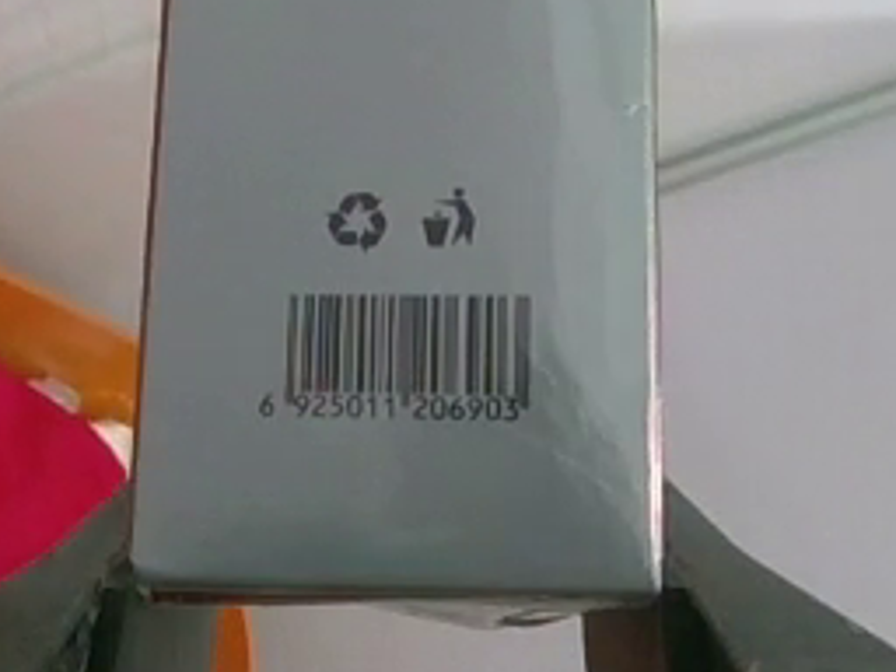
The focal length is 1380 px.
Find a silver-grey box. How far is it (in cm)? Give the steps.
Position in the image: (404, 211)
Edge pixels: (169, 19), (652, 19)
Apparent size = 652 - 169 = 483 px
Actual size: about 3.7 cm
Distance from the camera = focal length * actual size / apparent size = 1380 * 3.7 / 483 = 10.6 cm
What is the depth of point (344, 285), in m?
0.099
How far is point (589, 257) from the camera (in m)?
0.099
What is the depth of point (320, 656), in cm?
110.0
